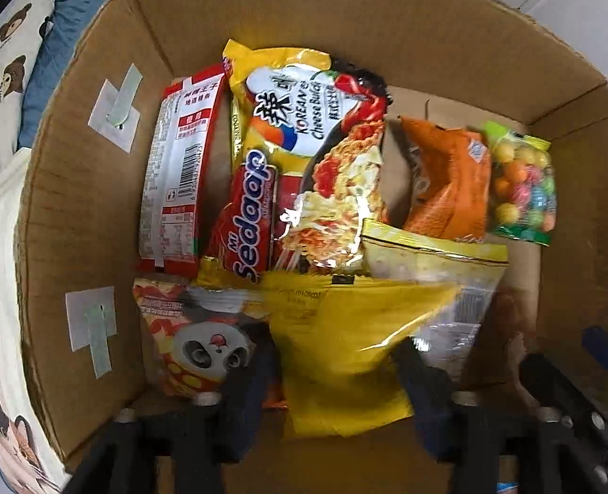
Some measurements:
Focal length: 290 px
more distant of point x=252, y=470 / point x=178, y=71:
Point x=178, y=71.
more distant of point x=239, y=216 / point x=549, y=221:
Point x=549, y=221.
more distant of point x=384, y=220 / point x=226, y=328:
Point x=384, y=220.
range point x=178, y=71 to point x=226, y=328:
191 millimeters.
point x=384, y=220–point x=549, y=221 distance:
146 millimeters.
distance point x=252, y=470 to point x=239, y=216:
124 millimeters.
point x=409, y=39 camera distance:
141 millimeters.
